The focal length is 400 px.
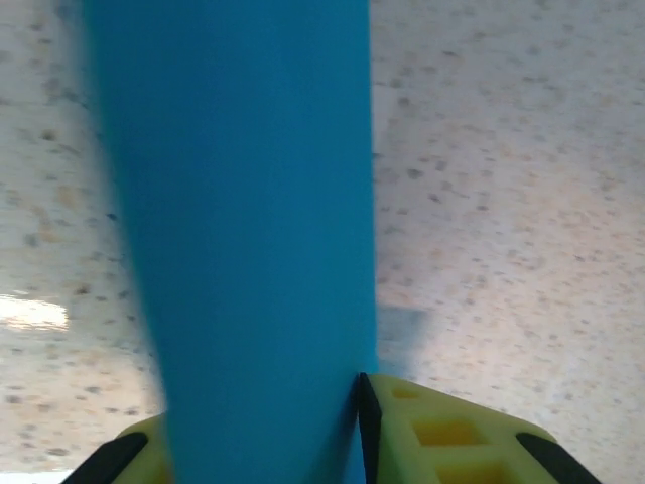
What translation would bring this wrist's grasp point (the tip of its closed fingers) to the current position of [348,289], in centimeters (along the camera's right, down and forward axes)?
(0.6, -2.2, 2.4)

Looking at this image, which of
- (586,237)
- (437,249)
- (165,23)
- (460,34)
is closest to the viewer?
(165,23)

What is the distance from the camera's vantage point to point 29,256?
3.40 inches

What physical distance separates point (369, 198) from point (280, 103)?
38 mm

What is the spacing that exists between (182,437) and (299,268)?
0.048m

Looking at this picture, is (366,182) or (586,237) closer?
(366,182)

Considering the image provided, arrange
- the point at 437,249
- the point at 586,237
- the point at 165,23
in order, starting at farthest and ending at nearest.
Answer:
1. the point at 586,237
2. the point at 437,249
3. the point at 165,23

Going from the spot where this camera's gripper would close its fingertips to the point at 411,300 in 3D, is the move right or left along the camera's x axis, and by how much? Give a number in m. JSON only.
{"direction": "right", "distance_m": 0.029}

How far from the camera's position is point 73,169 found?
0.084 metres

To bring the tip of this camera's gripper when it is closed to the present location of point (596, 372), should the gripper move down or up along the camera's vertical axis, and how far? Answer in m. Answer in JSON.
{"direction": "down", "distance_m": 0.031}

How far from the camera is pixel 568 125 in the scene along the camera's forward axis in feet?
0.455

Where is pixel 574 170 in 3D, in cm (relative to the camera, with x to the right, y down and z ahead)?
(9.5, -2.8, 14.7)

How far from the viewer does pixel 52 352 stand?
3.73 inches

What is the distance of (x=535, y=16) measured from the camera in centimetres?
11.9

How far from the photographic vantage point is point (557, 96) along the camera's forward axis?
13.2 cm

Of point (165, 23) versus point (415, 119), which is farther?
point (415, 119)

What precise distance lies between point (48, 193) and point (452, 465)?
3.65 inches

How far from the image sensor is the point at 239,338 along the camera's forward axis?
0.291ft

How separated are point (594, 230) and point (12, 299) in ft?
0.654

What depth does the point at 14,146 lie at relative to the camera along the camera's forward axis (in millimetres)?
79

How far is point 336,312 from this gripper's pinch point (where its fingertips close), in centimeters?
2.5

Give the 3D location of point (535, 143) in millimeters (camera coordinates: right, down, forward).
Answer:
(73, -35, 135)

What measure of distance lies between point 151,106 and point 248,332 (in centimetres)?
5.3

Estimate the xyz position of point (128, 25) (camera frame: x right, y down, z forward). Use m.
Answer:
(-0.039, -0.044, 0.077)

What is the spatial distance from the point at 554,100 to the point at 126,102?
13.1cm

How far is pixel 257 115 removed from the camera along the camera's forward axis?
91 millimetres

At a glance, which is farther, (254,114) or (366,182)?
(366,182)
